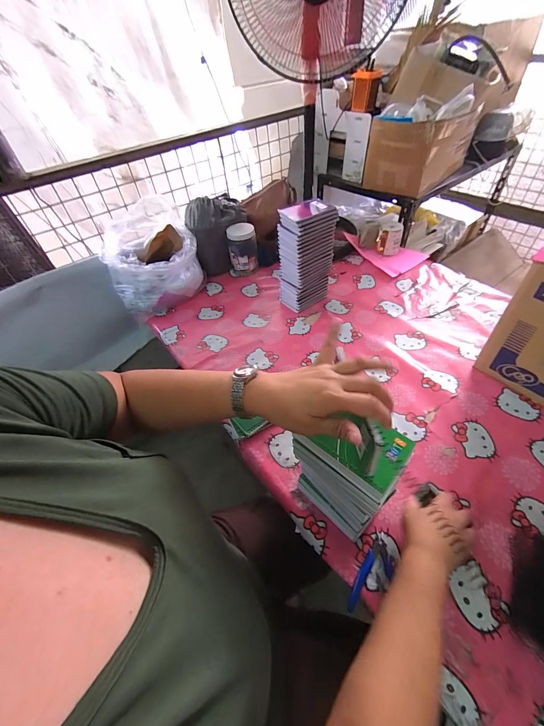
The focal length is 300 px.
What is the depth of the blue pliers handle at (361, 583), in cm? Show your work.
Edge pixels: (372, 549), (348, 610)
Physical size ≈ 10.4 cm
Size in the image = √((372 - 348)² + (610 - 549)²) = 66 px
Distance from the camera = focal length · physical size / size in the image = 300 · 10.4 / 66 = 47.3 cm
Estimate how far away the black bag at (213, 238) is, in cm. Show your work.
Edge pixels: (215, 197), (215, 276)
Physical size ≈ 28.6 cm
Size in the image = 276 - 197 = 79 px
Distance from the camera = focal length · physical size / size in the image = 300 · 28.6 / 79 = 108.6 cm
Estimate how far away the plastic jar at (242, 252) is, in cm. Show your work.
Edge pixels: (239, 222), (246, 275)
Physical size ≈ 18.9 cm
Size in the image = √((246 - 239)² + (275 - 222)²) = 53 px
Distance from the camera = focal length · physical size / size in the image = 300 · 18.9 / 53 = 107.0 cm
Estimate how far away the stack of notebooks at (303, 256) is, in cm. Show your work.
Edge pixels: (312, 199), (297, 313)
Physical size ≈ 33.9 cm
Size in the image = √((312 - 297)² + (313 - 199)²) = 115 px
Distance from the camera = focal length · physical size / size in the image = 300 · 33.9 / 115 = 88.4 cm
